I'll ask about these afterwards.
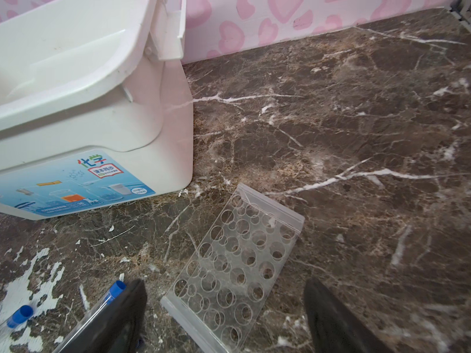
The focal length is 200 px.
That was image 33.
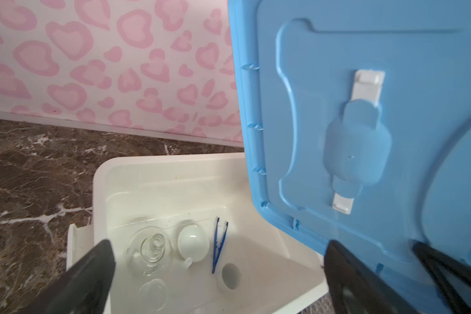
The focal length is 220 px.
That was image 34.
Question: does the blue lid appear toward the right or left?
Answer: Right

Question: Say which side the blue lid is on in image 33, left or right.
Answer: Left

